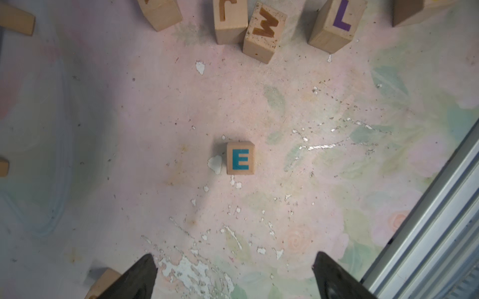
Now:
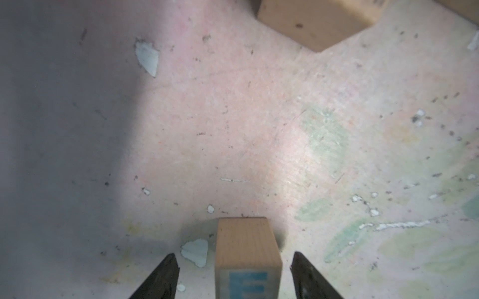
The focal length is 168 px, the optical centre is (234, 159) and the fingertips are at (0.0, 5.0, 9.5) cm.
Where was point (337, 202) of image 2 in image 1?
[285, 133]
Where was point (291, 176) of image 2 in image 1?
[261, 119]
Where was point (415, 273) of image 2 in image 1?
[336, 179]
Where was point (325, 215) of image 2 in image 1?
[280, 141]
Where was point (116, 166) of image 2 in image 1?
[181, 114]
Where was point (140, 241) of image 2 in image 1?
[187, 157]
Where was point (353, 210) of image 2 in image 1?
[294, 138]
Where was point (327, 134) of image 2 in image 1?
[275, 98]
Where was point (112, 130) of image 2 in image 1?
[182, 97]
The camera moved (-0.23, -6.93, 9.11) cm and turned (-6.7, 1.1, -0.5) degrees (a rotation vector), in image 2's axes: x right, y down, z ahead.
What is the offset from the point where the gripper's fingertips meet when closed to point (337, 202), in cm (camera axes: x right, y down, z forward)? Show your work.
Same point in image 1: (285, 133)
Lens distortion: small
Without the rotation = (285, 133) rotated by (6.7, -1.1, 0.5) degrees = (283, 113)
Shift in y = 113 - 202 = -89 px
Pixels from centre = 113 - 159 = -46 px
Depth = (focal length * move down - pixels from centre * move ahead) / shift = (168 * (-6.93) - (-46) * 9.11) / (-89) = (-1164.24 - (-419.06)) / (-89) = -745.18 / (-89) = 8.4 cm
Right of the camera = (x - centre x) * depth / focal length = (337 - 234) * 8.4 / 168 = 5.2 cm
Down from the camera = (y - centre y) * depth / focal length = (202 - 159) * 8.4 / 168 = 2.1 cm
From the fingertips = (right, down, depth) - fingertips = (5.2, 2.1, 8.4) - (0.0, 5.0, 9.5) = (5.2, -2.9, -1.1) cm
Between the fingers? no
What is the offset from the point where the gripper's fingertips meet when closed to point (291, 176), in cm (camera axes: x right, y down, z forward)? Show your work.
Same point in image 1: (261, 119)
Lens distortion: small, but non-square pixels can throw off triangulation
Depth ≈ 8.5 cm
Right of the camera = (x - centre x) * depth / focal length = (291 - 234) * 8.5 / 168 = 2.9 cm
Down from the camera = (y - centre y) * depth / focal length = (176 - 159) * 8.5 / 168 = 0.9 cm
From the fingertips = (right, down, depth) - fingertips = (2.9, 0.9, 8.5) - (0.0, 5.0, 9.5) = (2.9, -4.1, -1.0) cm
Between the fingers? no
